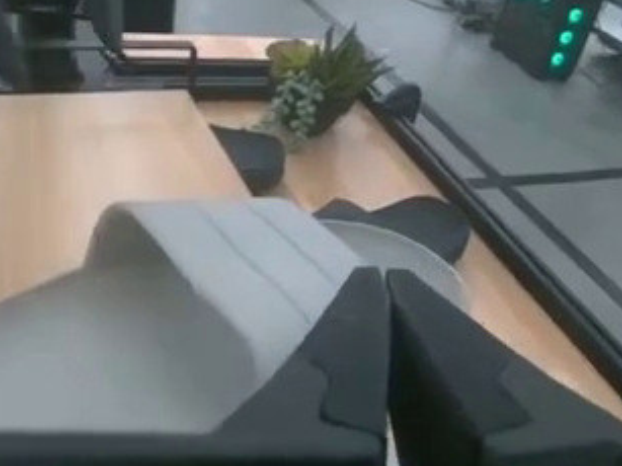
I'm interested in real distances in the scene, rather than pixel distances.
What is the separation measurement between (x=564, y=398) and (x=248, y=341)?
135mm

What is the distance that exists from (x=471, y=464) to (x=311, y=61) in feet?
2.220

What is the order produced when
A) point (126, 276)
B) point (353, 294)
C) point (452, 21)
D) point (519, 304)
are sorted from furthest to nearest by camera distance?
point (452, 21)
point (519, 304)
point (126, 276)
point (353, 294)

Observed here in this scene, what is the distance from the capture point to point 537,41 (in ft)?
11.466

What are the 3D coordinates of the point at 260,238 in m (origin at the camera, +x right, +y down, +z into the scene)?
(-0.018, 0.002, 0.237)

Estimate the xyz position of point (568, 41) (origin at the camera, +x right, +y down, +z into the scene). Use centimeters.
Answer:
(137.0, -102.1, 342.4)

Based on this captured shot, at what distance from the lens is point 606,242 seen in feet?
7.946

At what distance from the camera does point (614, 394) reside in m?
0.497

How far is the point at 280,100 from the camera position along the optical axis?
699 mm

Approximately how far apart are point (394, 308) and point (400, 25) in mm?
4059

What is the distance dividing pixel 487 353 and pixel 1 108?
37.0 cm

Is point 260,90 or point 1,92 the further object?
point 260,90

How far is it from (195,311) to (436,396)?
0.489 ft

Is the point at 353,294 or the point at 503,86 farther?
the point at 503,86

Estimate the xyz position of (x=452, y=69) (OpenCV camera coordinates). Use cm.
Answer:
(77.8, -89.7, 355.3)

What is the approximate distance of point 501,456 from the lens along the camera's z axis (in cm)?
5.7

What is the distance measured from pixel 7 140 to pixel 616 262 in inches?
92.76

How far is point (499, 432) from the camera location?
6.0 cm

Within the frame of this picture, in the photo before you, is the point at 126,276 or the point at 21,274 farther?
the point at 21,274

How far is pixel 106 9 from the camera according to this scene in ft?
0.618

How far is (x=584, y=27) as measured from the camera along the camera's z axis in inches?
133.62

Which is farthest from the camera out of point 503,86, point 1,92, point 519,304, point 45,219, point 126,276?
point 503,86

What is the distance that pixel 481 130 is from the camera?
9.732ft
